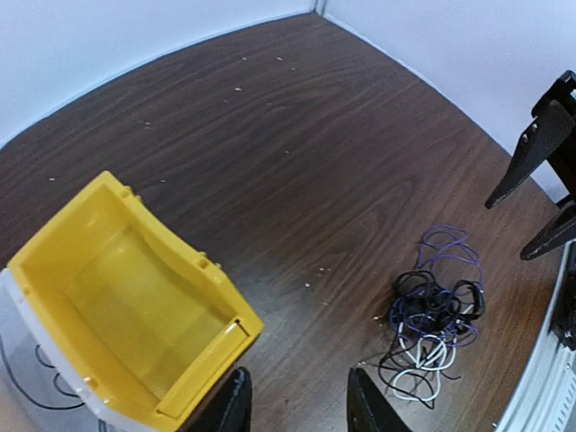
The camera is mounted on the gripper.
Assess if the surface at (408, 375) is at a larger distance from the camera than the surface at (150, 91). Reply YES or NO. Answer: NO
How far is the surface at (119, 74) away from the surface at (67, 27)? Answer: Approximately 12.4 cm
Give the depth of the surface at (67, 27) relative to the camera. Answer: Approximately 28.0 cm
Would you say the surface at (119, 74) sits under 90 cm away from the camera? Reply YES or NO. Answer: YES
Tell me the distance from the camera to the surface at (437, 165). Answer: Approximately 39.5 cm
Kindly provide the distance between the surface at (348, 144) and the surface at (150, 91). Answer: Approximately 29.2 cm
Estimate how far from the lens the surface at (348, 144) is. Answer: Approximately 38.1 cm
Depth reading at the surface at (342, 173)? Answer: Approximately 35.5 cm
